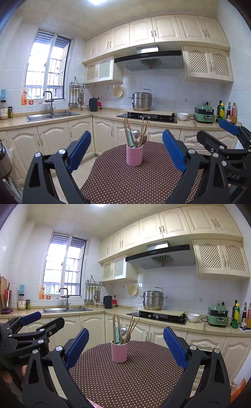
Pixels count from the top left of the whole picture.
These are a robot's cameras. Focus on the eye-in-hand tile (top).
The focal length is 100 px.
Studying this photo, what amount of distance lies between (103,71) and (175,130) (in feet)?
4.619

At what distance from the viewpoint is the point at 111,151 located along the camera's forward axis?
0.549 metres

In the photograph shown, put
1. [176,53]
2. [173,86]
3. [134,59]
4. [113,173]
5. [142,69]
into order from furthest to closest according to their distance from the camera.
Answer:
[142,69] → [173,86] → [134,59] → [176,53] → [113,173]

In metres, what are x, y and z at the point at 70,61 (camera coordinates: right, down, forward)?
(-1.086, -0.849, 1.502)

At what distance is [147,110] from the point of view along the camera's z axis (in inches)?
49.52

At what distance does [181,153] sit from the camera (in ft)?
0.231

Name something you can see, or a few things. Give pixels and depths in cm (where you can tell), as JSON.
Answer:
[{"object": "teal-handled utensil", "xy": [130, 138], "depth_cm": 46.5}, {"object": "sink", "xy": [51, 116]}, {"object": "white bowl", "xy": [182, 116], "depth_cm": 95.4}, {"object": "green appliance", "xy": [204, 114], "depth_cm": 78.8}, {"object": "hob", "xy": [147, 117], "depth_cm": 110.1}, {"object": "steel pot", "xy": [142, 102], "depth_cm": 122.9}]

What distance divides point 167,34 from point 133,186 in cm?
144.8

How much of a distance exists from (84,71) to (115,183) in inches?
79.10

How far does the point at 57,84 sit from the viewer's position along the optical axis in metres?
1.431

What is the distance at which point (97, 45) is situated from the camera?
1482 mm

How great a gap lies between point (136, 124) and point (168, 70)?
3.200 ft

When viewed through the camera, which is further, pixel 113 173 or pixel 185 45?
pixel 185 45

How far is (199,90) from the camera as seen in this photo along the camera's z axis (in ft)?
3.700

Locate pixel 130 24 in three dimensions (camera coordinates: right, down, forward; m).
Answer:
(0.071, -1.279, 1.133)

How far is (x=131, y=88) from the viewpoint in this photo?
1.691 m

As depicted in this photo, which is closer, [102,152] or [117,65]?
[102,152]

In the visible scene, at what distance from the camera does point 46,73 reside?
45.41 inches
